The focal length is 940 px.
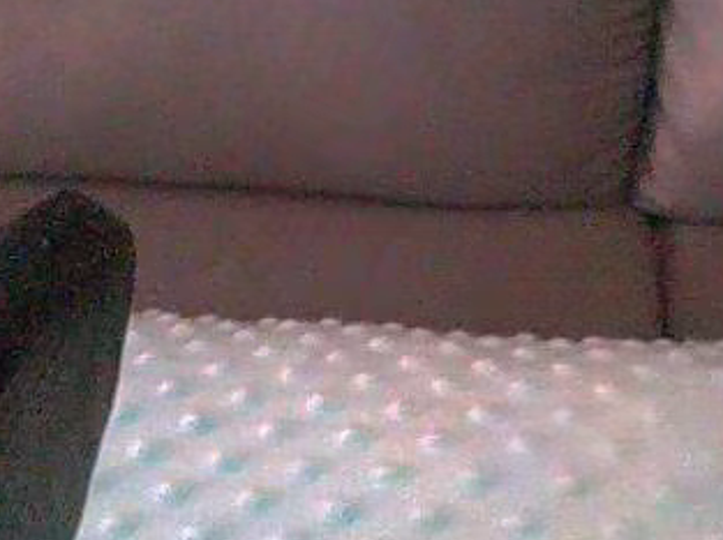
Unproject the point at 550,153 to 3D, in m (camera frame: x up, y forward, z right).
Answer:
(0.066, 0.522, 0.107)

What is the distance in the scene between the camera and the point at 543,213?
1.774 feet

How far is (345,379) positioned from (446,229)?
0.21 meters

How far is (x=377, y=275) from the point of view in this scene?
50.7cm

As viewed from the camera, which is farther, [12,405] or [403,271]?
[403,271]

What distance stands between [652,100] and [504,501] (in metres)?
0.30

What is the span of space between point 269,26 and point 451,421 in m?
0.28

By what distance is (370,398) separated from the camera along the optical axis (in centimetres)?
32.6

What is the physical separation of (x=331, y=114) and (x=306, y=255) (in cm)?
8.0

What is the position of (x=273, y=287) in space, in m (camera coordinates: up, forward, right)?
(-0.009, 0.505, -0.047)

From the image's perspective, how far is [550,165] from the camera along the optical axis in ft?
1.72

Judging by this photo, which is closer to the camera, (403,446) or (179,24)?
(403,446)

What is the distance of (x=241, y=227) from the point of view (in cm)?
53.8

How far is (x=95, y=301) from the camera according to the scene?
87 millimetres

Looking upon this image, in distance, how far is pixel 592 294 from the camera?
0.50 meters

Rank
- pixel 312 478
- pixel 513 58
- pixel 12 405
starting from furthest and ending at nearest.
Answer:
pixel 513 58, pixel 312 478, pixel 12 405

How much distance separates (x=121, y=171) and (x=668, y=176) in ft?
1.06

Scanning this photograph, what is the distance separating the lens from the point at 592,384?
1.046 feet

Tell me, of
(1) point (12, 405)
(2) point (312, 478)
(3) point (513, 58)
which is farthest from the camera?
(3) point (513, 58)

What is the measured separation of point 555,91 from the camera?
0.51 m

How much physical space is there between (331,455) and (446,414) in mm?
41

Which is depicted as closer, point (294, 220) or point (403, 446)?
point (403, 446)

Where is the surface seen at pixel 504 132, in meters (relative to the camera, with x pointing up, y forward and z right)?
(0.077, 0.517, 0.080)
